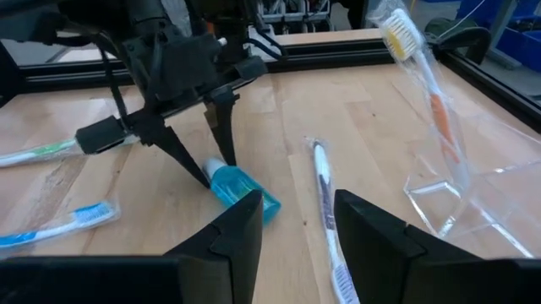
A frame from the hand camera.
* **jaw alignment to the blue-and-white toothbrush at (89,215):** 173 millimetres left, 80 millimetres down.
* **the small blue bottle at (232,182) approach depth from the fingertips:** 134 millimetres.
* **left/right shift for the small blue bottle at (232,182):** 48 millimetres left.
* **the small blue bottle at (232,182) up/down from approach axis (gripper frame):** 60 millimetres down.
